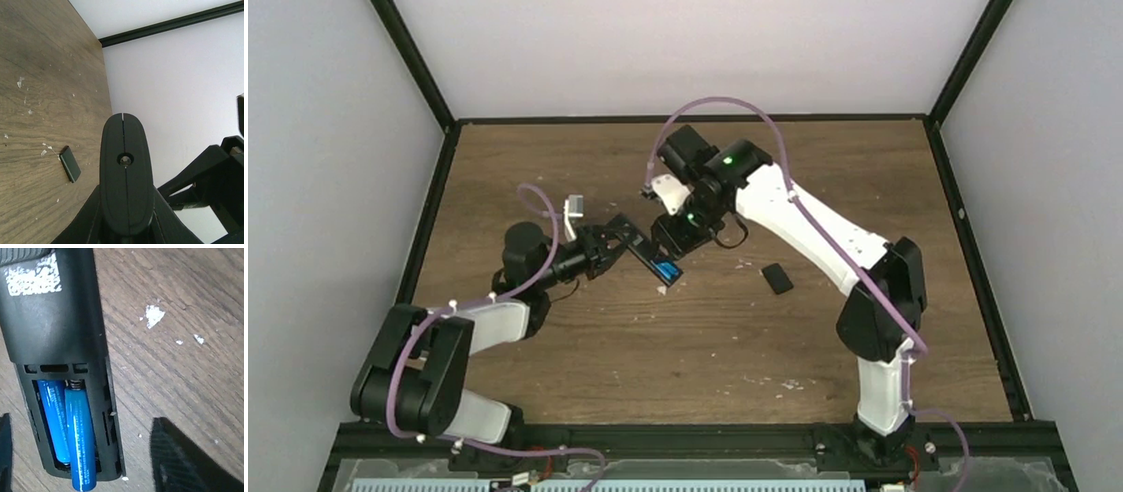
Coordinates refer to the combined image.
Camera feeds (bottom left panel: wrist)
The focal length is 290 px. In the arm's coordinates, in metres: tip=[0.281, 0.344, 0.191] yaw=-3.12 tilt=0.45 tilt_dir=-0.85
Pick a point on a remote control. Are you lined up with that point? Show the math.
Remote control: at (49, 300)
Going straight down, the gripper lands at: (106, 415)
Offset right in the image ≈ -0.016 m
Offset up in the image ≈ 0.044 m
Image right, in the arm's axes = (cos(yaw), sin(yaw)) = (cos(-3.12), sin(-3.12)) = (-1.000, -0.022)
Image up, in the arm's axes = (-sin(yaw), cos(yaw)) = (0.022, -1.000)
Move = offset right × image right + offset up × image up = -0.016 × (-1.000, -0.022) + 0.044 × (0.022, -1.000) = (0.017, -0.044) m
Goal = tip + move = (0.281, 0.344) + (0.017, -0.044) = (0.298, 0.300) m
Length of the move = √(0.017² + (-0.044)²) = 0.047 m
Lined up (within 0.02 m)? 0.047 ≥ 0.02, so no
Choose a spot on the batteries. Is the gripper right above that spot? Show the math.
Batteries: at (80, 453)
Going straight down, the gripper lands at: (106, 415)
Offset right in the image ≈ -0.010 m
Offset up in the image ≈ -0.016 m
Image right, in the arm's axes = (cos(yaw), sin(yaw)) = (cos(-3.12), sin(-3.12)) = (-1.000, -0.022)
Image up, in the arm's axes = (-sin(yaw), cos(yaw)) = (0.022, -1.000)
Move = offset right × image right + offset up × image up = -0.010 × (-1.000, -0.022) + (-0.016) × (0.022, -1.000) = (0.010, 0.016) m
Goal = tip + move = (0.281, 0.344) + (0.010, 0.016) = (0.291, 0.360) m
Length of the move = √(0.010² + 0.016²) = 0.019 m
Lined up (within 0.02 m)? 0.019 < 0.02, so yes
